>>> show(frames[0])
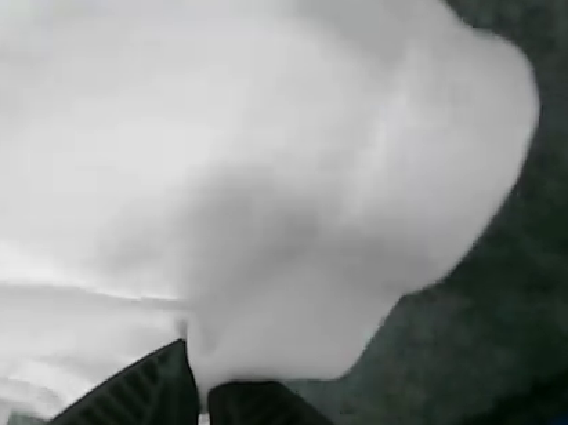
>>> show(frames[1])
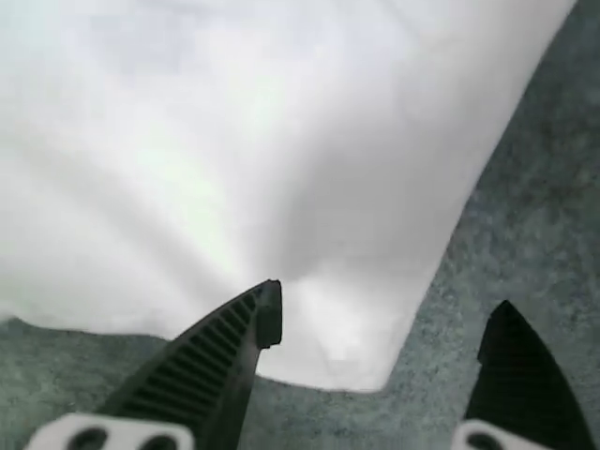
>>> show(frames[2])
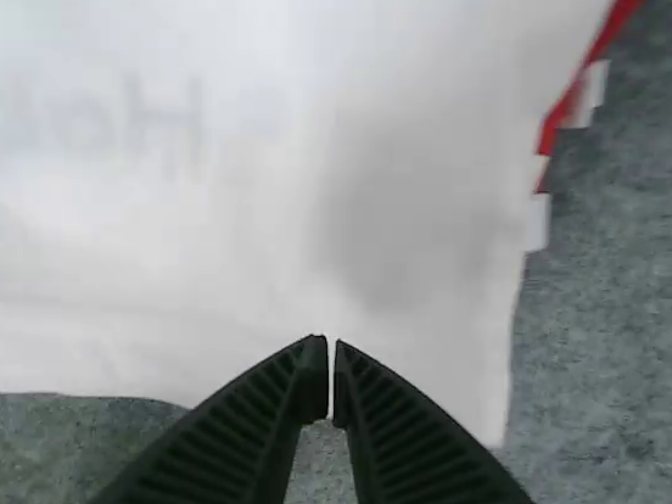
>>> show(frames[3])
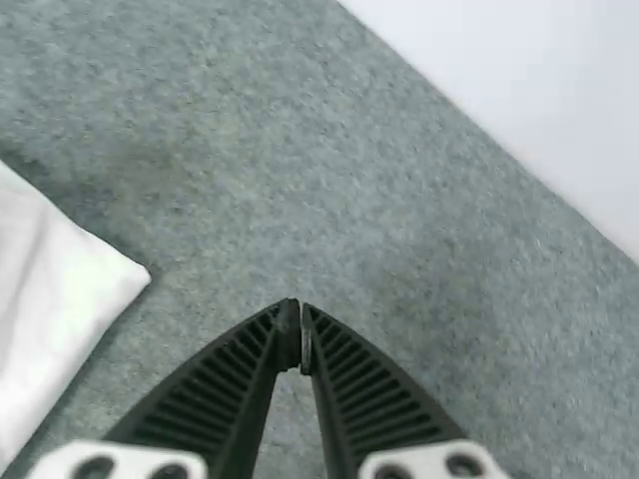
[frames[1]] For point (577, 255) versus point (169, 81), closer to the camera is point (169, 81).
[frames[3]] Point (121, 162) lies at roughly 27 cm from the camera.
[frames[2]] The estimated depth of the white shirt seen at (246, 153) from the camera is 19 cm.
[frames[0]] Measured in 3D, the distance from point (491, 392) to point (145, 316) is 8 cm.
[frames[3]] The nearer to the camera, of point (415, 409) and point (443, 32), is point (415, 409).
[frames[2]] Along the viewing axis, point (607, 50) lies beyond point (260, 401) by 8 cm.
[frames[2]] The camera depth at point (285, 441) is 10 cm.
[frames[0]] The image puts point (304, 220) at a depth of 12 cm.
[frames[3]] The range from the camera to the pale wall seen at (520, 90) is 32 cm.
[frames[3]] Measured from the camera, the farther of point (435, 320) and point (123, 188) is point (435, 320).
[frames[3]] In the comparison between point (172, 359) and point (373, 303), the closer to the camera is point (172, 359).
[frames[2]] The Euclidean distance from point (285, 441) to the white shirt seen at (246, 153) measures 11 cm.
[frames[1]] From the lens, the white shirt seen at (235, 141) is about 13 cm away.
